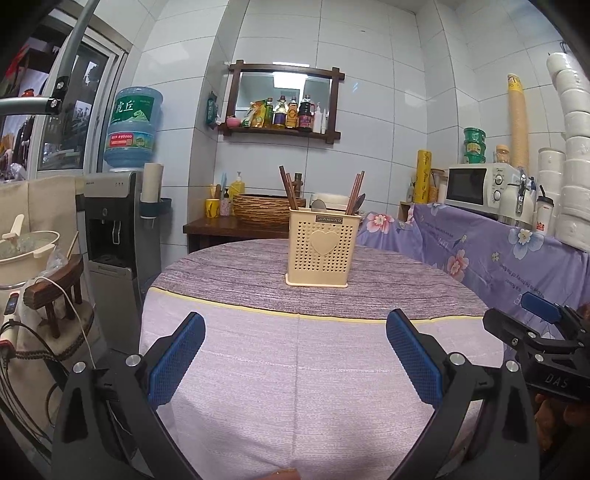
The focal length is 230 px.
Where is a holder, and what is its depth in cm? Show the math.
Location: (320, 247)
Opposite edges: (289, 246), (353, 250)
Apparent size = √((353 - 289)² + (250 - 246)²) = 64 px
Physical size ≈ 13.2 cm
Distance from the camera = focal length · physical size / apparent size = 230 · 13.2 / 64 = 47.4 cm
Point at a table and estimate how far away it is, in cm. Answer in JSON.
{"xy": [258, 369], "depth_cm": 23.2}
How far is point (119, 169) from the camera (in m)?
0.74
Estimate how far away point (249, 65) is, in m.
1.14
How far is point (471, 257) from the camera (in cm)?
73.9
